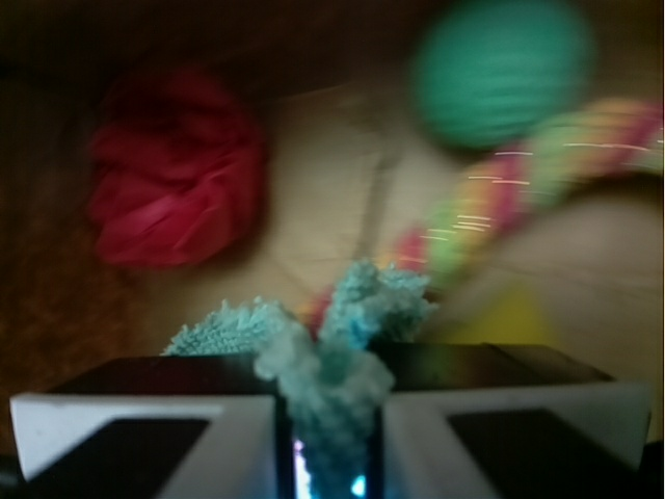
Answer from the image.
further back: the surface at <308, 137> or the surface at <471, 25>: surface at <308, 137>
the surface at <420, 174> depth estimate (centimeters): 11.0
camera depth of the surface at <236, 87> (centimeters): 11.9
distance the surface at <471, 25> to the surface at <420, 174> (centimeters): 4.3
the surface at <297, 131> depth estimate (centimeters): 12.0
Euclidean distance the surface at <297, 131> to the surface at <641, 229> (centimeters): 11.3
